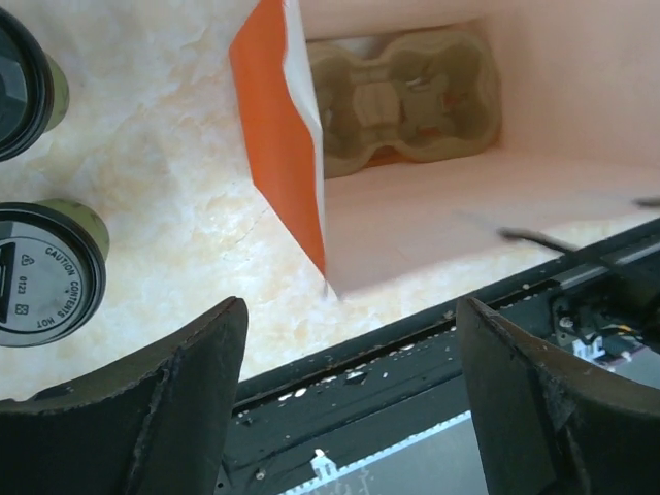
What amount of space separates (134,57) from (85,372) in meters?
0.276

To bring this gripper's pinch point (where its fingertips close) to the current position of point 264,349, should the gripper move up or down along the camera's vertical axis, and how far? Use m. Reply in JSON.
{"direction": "down", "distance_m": 0.082}

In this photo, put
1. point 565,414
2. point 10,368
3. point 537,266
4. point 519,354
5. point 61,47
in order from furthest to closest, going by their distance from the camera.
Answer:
point 537,266 → point 10,368 → point 61,47 → point 519,354 → point 565,414

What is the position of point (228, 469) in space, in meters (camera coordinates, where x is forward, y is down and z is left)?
(0.469, 0.233, 0.106)

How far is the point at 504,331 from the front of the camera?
0.347ft

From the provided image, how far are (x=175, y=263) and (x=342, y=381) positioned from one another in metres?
0.214

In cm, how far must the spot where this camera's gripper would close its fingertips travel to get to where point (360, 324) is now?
32.9

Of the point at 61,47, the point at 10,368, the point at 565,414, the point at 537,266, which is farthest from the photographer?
the point at 537,266

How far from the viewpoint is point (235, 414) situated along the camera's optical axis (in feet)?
1.506

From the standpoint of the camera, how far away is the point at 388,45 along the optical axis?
0.401 metres

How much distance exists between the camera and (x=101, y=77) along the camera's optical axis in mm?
351

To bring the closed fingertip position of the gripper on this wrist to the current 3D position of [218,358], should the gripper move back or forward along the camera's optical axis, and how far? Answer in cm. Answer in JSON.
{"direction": "back", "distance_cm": 2.8}

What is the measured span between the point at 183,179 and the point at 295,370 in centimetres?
22.1

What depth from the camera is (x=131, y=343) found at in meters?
0.413

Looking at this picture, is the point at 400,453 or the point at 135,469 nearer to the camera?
the point at 135,469

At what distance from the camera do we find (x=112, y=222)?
1.252 ft

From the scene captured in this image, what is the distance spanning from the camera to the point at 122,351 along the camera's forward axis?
16.23 inches

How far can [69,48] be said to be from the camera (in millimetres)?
341

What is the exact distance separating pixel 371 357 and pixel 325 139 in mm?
238

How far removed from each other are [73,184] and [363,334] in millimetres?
303

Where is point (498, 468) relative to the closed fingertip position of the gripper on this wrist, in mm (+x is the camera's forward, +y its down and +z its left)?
(-40, 36, -35)

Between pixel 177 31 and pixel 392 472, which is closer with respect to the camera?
pixel 177 31

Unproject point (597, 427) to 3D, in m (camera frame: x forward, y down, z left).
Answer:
(0.064, 0.027, -0.040)

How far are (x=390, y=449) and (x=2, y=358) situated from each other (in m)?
0.398

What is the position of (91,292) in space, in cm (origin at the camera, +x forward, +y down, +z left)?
(28.2, 2.8, 14.8)

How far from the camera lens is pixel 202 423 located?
10.9cm

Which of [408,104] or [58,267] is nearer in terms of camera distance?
[58,267]
